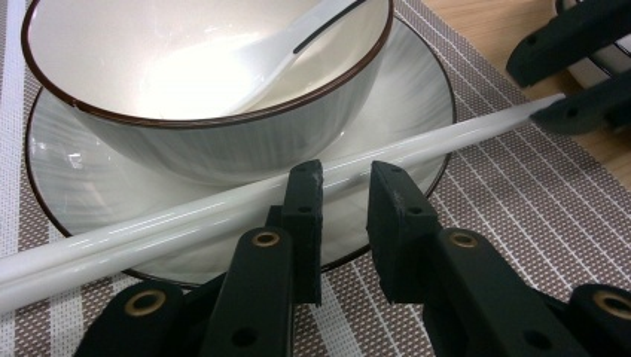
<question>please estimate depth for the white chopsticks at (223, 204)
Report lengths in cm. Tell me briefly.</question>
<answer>9.4 centimeters, roughly.</answer>
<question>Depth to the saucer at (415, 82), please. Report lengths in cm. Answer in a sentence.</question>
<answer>I'd estimate 16.0 centimeters.</answer>
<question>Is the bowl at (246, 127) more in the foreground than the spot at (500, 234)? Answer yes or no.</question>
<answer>Yes</answer>
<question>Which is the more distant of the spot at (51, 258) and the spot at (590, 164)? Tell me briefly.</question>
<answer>the spot at (590, 164)</answer>
